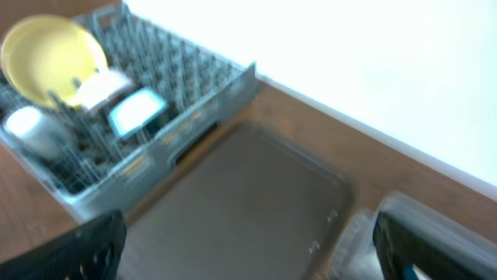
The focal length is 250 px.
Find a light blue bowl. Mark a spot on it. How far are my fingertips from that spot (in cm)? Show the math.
Where the fingertips would meet: at (245, 231), depth ≈ 9.5 cm
Light blue bowl: at (138, 109), depth ≈ 45.6 cm
Ahead = object depth − fingertip depth = 45.6 − 9.5 = 36.1 cm
Right of the fingertips ≈ -19.5 cm
Down from the fingertips ≈ -8.9 cm
Total distance = √(ahead² + right² + down²) = √(36.1² + (-19.5)² + (-8.9)²) = 42.0 cm
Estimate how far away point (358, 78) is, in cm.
54.7
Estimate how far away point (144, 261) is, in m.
0.400
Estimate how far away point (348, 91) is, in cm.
57.9
